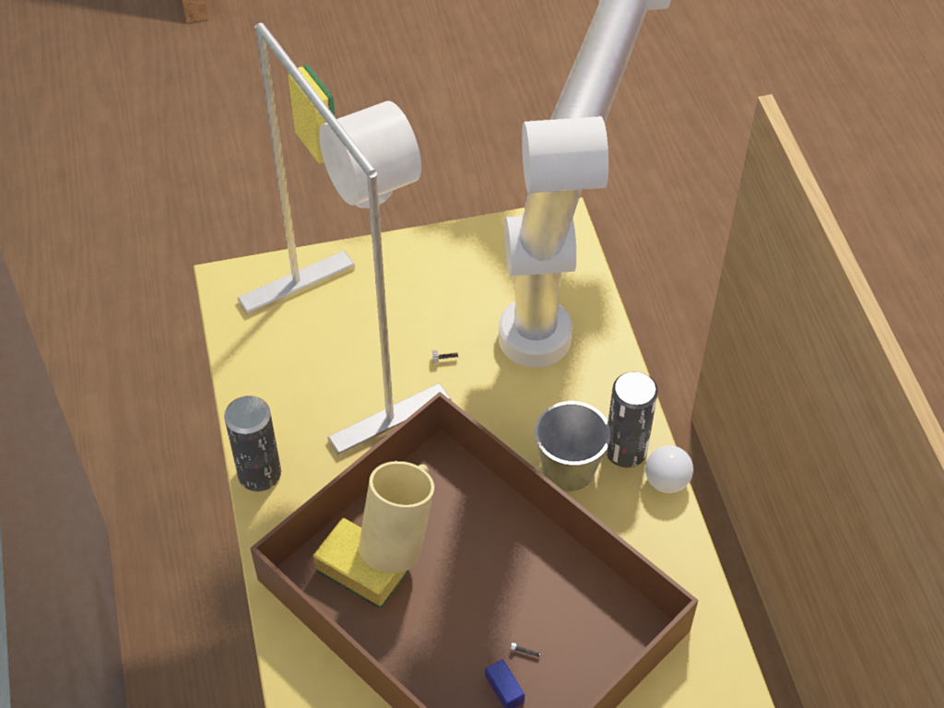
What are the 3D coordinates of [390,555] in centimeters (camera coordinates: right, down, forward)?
(-9.1, 22.4, 167.4)

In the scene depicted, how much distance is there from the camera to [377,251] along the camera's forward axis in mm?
1605

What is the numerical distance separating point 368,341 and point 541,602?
1.421ft

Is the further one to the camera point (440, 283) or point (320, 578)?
point (440, 283)

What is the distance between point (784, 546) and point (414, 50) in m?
1.46

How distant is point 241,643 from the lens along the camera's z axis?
94.32 inches

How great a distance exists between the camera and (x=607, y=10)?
169.0cm

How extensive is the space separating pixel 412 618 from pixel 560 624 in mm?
169

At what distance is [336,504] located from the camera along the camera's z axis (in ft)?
5.82

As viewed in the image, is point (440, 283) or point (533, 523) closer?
point (533, 523)

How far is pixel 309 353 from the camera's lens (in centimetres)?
193.9

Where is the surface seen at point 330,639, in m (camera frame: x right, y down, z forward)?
(-0.157, 0.316, 1.667)

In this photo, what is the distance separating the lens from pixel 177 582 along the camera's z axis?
8.072 ft

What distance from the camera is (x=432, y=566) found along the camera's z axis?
68.94 inches

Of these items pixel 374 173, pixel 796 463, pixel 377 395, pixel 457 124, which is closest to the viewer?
pixel 374 173

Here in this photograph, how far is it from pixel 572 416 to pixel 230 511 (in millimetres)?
923

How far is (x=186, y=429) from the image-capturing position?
2640mm
